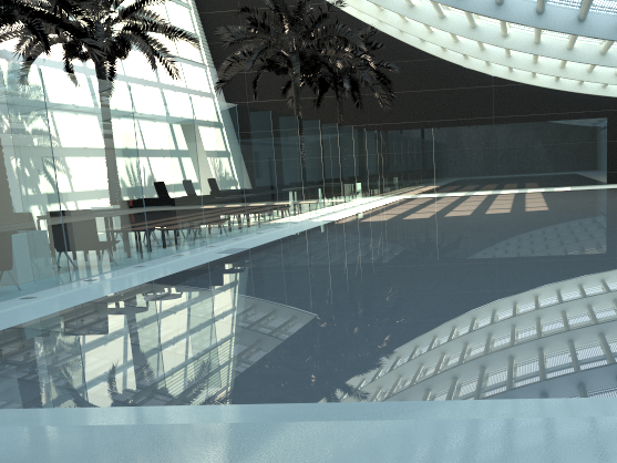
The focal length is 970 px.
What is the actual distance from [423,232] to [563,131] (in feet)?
74.2

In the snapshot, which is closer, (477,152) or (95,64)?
(95,64)

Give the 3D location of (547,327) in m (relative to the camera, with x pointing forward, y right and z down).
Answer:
(7.58, 1.90, 0.74)

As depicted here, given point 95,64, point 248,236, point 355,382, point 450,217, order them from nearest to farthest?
point 355,382 < point 248,236 < point 450,217 < point 95,64

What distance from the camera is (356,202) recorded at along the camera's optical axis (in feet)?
115

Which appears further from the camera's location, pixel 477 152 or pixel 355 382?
pixel 477 152

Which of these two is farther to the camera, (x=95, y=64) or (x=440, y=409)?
(x=95, y=64)

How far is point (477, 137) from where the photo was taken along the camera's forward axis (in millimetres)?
40984

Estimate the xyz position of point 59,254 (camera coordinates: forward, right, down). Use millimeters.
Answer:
(12922, -3182, 322)

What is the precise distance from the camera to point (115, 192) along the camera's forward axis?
14.8m

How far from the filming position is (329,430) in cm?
476

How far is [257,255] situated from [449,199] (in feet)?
66.3

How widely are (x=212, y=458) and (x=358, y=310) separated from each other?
4873 mm

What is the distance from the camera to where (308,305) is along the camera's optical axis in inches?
386

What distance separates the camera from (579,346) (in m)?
6.72

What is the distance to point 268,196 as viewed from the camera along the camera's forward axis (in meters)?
23.3

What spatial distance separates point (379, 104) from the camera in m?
39.4

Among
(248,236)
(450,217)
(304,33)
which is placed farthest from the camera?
(304,33)

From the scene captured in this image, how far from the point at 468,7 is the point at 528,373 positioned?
61.9 feet

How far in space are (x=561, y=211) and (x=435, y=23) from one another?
27.1 ft

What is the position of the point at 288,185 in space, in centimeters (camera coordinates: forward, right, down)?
(2535, -48, -111)

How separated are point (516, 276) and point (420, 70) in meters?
32.4

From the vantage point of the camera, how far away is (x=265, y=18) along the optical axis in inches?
1239
